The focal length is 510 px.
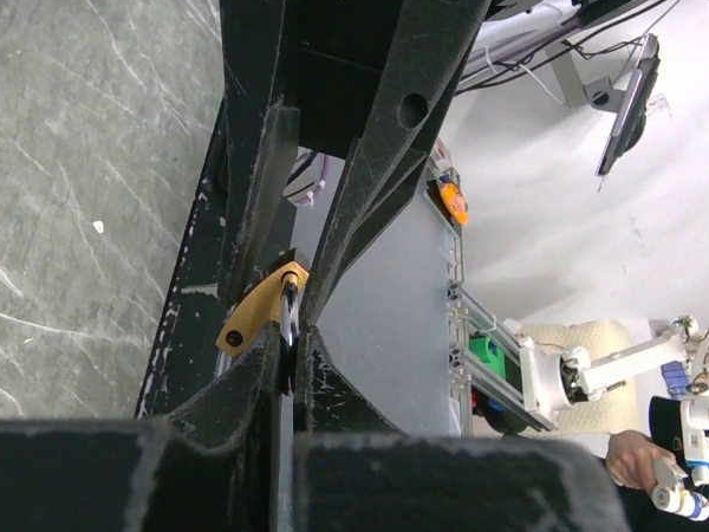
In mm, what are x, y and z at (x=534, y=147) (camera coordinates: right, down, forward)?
(418, -277, 1226)

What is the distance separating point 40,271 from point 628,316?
2254mm

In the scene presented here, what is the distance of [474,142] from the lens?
1.203 meters

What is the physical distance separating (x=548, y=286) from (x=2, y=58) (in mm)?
1834

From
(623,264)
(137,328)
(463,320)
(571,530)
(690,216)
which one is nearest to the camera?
(571,530)

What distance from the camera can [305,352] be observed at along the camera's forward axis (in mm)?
115

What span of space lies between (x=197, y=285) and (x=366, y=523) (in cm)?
43.7

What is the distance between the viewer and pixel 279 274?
160mm

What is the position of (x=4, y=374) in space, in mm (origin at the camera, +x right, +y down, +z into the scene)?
(-218, 67, 299)

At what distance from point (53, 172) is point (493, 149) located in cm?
104.5

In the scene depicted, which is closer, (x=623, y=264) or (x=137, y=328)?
(x=137, y=328)

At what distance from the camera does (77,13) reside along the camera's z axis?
41.4cm

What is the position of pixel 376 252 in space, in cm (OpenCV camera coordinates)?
(2.9, -1.9, 72.0)

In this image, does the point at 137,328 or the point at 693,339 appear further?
the point at 693,339

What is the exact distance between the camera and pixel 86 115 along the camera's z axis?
396 millimetres

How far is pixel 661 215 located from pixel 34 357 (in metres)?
1.597

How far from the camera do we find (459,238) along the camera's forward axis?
0.991 metres

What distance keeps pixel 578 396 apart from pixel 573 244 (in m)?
0.748

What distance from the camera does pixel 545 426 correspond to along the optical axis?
1.033m

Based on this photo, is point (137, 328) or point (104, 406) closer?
point (104, 406)

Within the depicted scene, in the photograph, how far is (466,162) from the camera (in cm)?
127.1

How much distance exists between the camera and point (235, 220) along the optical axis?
6.33 inches

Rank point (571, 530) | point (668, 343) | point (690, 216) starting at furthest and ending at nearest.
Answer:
point (690, 216) > point (668, 343) > point (571, 530)
